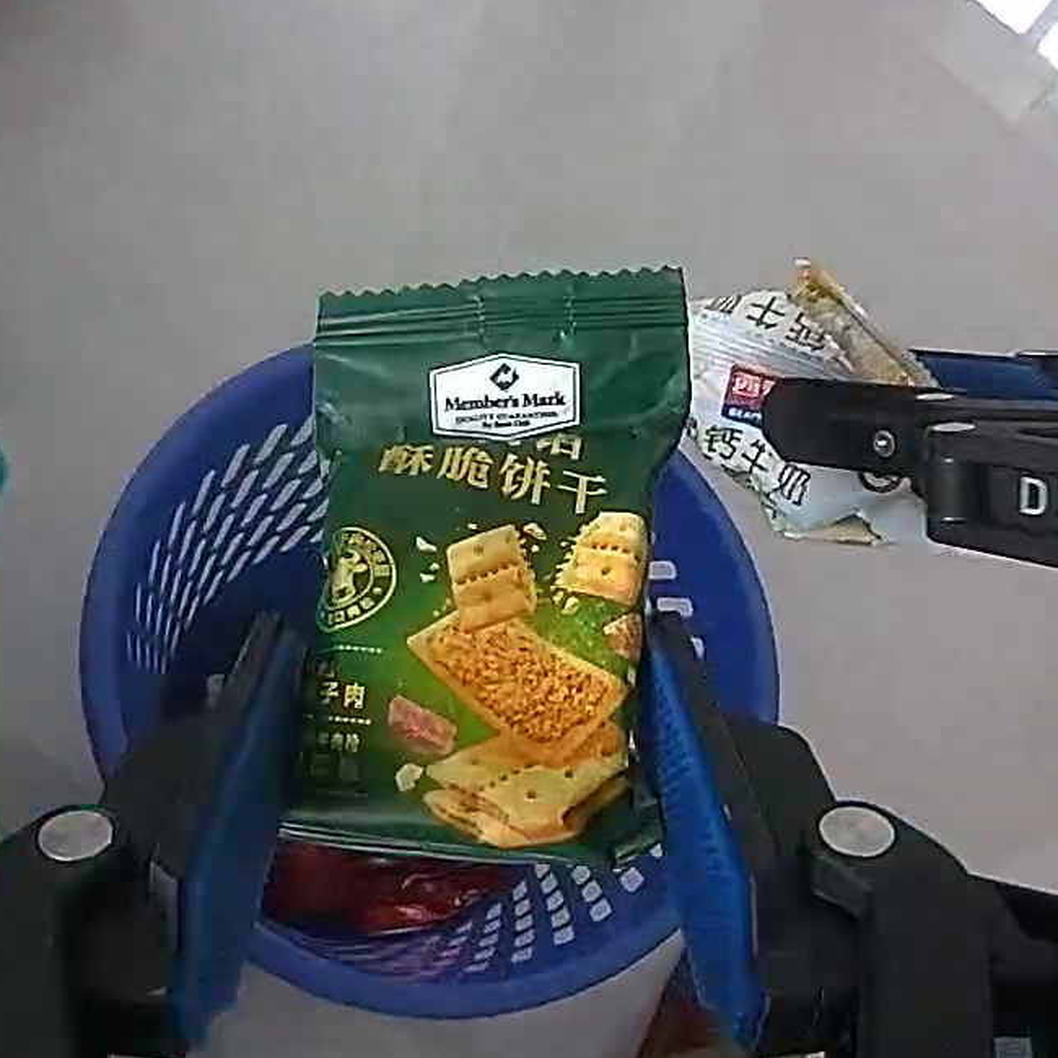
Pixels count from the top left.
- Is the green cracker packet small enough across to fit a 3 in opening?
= Yes
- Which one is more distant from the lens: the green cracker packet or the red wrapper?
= red wrapper
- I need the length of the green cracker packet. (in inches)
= 2.7
